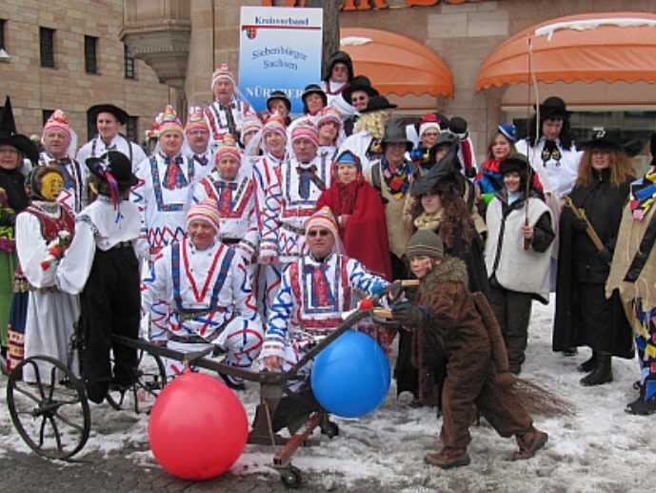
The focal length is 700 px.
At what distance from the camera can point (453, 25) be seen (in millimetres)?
11425

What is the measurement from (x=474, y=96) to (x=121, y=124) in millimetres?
6706

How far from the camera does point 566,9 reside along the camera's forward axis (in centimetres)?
1097

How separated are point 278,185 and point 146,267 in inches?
47.8

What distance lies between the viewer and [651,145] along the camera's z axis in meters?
4.69

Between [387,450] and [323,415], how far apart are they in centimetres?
43

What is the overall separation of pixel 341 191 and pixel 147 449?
7.34 ft

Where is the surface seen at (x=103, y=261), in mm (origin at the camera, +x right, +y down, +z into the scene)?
(-1366, 93, 4253)

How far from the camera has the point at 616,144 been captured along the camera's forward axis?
207 inches

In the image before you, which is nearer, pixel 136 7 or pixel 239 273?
pixel 239 273

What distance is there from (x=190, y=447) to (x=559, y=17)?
976 centimetres

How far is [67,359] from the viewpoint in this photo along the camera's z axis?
181 inches

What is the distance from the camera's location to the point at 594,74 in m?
9.67

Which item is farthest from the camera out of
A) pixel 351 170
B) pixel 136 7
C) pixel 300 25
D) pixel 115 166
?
pixel 136 7

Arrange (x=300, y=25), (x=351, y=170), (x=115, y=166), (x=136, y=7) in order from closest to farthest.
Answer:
(x=115, y=166) < (x=351, y=170) < (x=300, y=25) < (x=136, y=7)

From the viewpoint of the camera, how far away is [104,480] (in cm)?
374

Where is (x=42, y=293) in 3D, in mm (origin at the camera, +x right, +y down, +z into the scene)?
(-1848, 302, 4531)

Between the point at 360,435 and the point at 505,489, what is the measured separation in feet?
3.35

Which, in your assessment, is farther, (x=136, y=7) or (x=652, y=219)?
(x=136, y=7)

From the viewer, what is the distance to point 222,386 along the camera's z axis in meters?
3.64

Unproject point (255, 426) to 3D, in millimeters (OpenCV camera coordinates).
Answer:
(-411, 1022, 3965)

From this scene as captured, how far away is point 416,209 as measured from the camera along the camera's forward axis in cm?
485

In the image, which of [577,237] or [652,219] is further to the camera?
[577,237]
